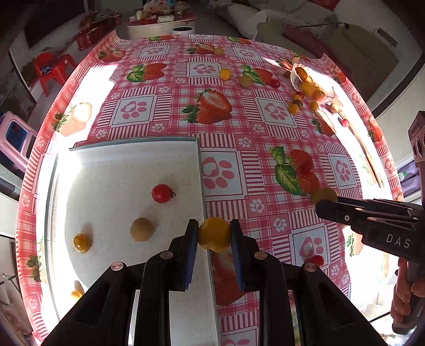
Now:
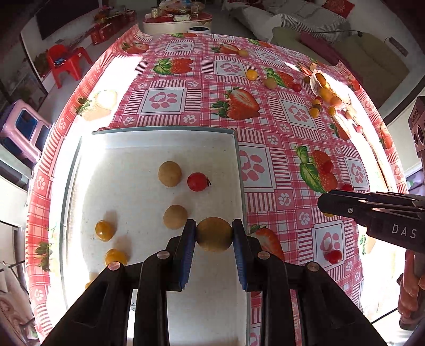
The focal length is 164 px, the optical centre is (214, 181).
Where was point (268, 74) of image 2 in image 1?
[244, 71]
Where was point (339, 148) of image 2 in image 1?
[321, 145]
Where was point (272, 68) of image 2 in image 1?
[249, 65]
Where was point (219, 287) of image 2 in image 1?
[189, 296]
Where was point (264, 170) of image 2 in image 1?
[234, 176]
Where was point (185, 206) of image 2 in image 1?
[150, 219]
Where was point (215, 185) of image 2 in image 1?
[181, 196]
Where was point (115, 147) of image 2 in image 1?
[89, 162]
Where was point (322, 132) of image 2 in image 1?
[303, 130]
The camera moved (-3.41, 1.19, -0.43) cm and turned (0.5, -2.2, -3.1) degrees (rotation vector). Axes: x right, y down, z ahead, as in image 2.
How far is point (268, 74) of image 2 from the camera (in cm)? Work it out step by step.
Match in image 1: (244, 71)
Lens distortion: too large to triangulate
Estimated depth: about 31.4 cm
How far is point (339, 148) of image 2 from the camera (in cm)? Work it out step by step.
Match in image 1: (321, 145)
Lens distortion: too large to triangulate
Estimated depth: about 25.8 cm
